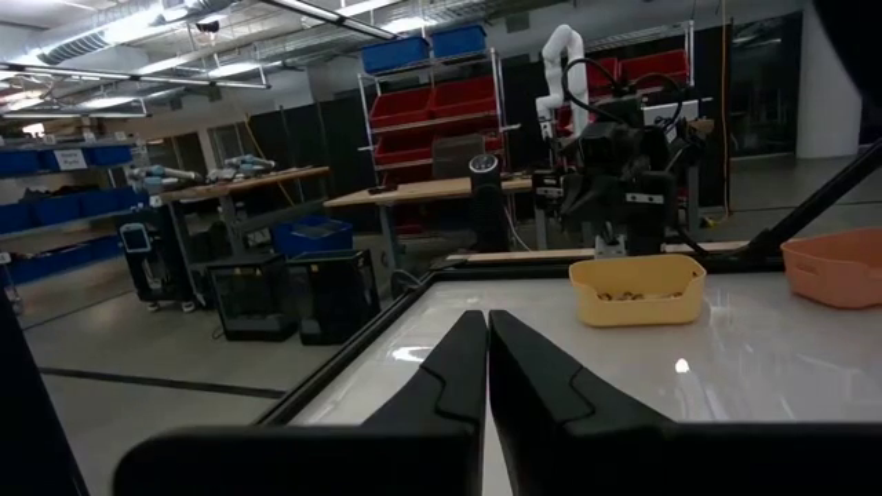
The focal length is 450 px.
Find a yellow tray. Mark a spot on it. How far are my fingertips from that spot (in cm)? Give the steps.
Where the fingertips would meet: pixel (485, 330), depth ≈ 11.0 cm
Yellow tray: pixel (659, 274), depth ≈ 58.9 cm
Ahead = object depth - fingertip depth = 58.9 - 11.0 = 47.9 cm
Right of the fingertips ≈ 27.6 cm
Down from the fingertips ≈ 1.1 cm
Total distance = sqrt(ahead^2 + right^2 + down^2) = sqrt(47.9^2 + 27.6^2 + 1.1^2) = 55.3 cm
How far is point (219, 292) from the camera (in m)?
2.999
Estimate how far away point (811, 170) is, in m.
4.219
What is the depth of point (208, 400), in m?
2.195
